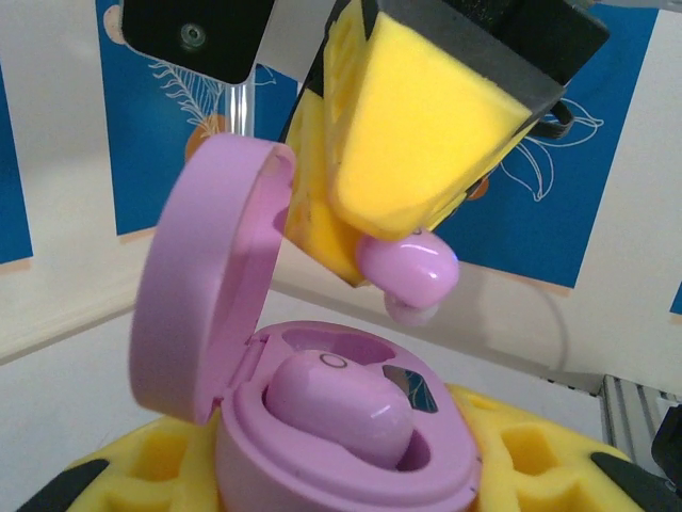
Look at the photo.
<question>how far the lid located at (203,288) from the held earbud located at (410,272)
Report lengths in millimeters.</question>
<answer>Roughly 38 millimeters.</answer>
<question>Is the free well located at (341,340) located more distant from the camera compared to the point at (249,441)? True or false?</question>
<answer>True</answer>
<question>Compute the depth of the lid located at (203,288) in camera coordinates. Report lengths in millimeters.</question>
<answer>Roughly 62 millimeters.</answer>
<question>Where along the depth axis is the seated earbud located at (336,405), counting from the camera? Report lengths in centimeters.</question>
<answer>Looks like 6.8 centimeters.</answer>
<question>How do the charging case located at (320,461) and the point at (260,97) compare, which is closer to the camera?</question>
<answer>That's the charging case located at (320,461).</answer>
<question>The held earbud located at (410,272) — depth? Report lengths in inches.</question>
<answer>It's roughly 3.2 inches from the lens.</answer>
